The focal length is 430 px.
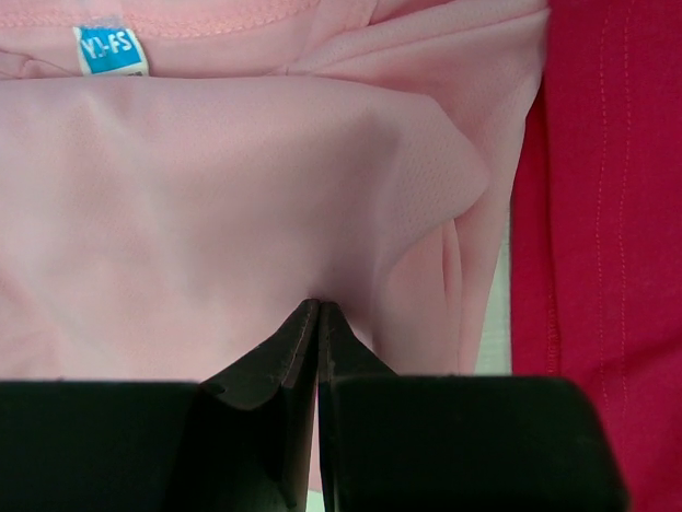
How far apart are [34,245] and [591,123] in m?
0.196

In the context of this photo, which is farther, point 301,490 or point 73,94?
point 73,94

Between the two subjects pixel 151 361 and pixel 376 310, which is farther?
pixel 151 361

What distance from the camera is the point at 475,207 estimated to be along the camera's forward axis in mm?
135

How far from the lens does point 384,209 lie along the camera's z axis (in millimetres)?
128

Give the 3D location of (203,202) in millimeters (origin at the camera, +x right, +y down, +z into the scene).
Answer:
(-46, -17, 141)

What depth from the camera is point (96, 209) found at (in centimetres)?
14.9

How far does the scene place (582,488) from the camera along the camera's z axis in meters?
0.030

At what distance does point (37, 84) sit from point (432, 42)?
0.407 feet

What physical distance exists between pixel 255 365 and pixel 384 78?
86 millimetres

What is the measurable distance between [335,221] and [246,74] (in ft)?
0.174

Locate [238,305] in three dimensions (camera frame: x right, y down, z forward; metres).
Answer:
(-0.039, 0.019, 0.161)

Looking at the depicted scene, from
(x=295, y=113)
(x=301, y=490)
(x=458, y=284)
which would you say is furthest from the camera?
(x=458, y=284)

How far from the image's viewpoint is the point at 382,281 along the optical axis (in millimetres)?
134

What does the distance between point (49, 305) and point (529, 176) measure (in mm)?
190

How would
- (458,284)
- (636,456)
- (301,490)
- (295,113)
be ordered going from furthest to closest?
(636,456), (458,284), (295,113), (301,490)

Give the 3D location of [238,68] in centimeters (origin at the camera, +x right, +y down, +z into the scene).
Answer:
(-3.2, -5.8, 13.2)

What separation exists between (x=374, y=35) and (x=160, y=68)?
7.0cm

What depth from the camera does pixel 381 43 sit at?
4.61 inches

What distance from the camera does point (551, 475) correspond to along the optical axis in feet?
0.098

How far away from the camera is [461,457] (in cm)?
3.1

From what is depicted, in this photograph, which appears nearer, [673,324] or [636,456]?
[673,324]

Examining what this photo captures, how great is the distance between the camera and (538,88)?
12.1cm
